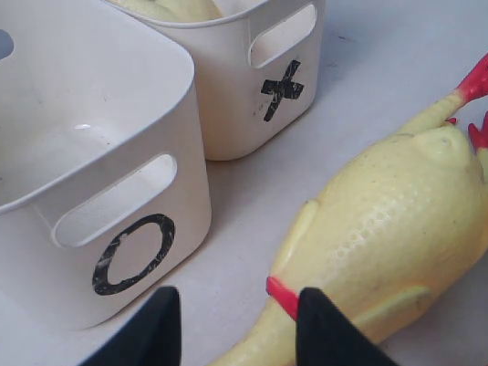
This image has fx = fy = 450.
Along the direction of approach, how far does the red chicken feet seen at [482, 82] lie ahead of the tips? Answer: 20.5 centimetres
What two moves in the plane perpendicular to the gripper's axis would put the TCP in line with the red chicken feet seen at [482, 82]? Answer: Right: 16.1 centimetres, then up: 3.9 centimetres
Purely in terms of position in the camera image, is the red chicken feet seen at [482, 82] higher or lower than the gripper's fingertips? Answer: Higher
